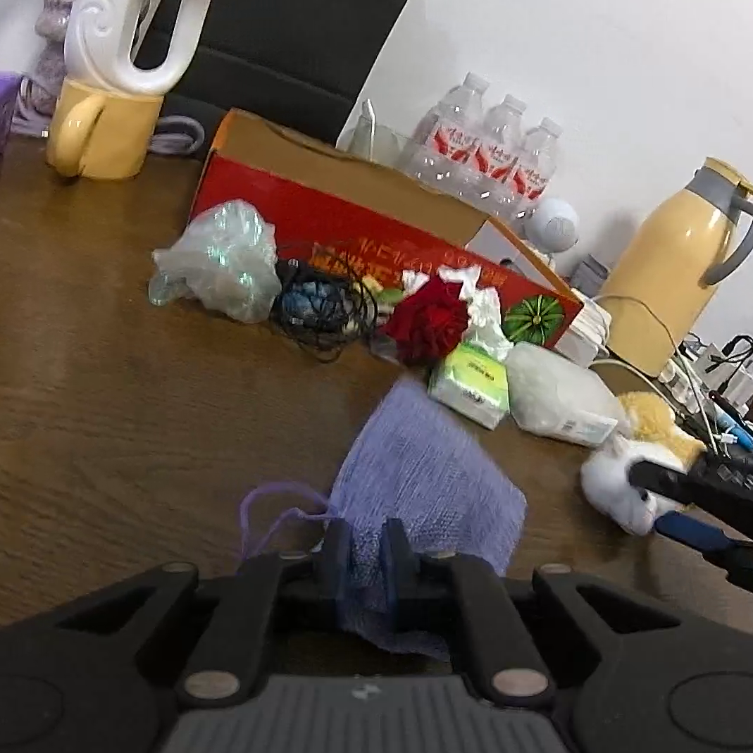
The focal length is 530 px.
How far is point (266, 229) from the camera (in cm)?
26.8
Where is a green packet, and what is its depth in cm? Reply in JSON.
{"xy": [470, 382], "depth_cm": 32.1}
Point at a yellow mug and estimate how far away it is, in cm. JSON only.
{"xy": [98, 131], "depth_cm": 34.1}
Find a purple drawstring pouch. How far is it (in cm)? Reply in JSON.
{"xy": [470, 513], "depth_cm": 18.1}
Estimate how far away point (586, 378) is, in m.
0.35
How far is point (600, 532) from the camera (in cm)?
29.1
